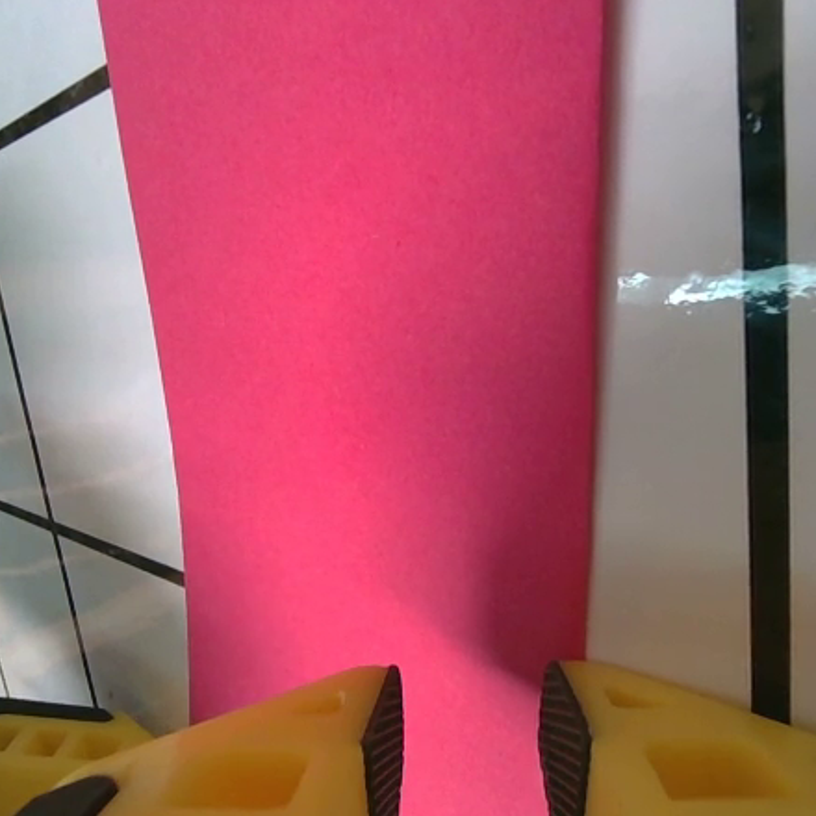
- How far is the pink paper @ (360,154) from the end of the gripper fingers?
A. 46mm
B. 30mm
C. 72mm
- C
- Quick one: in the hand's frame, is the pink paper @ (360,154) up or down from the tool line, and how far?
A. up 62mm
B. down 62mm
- A
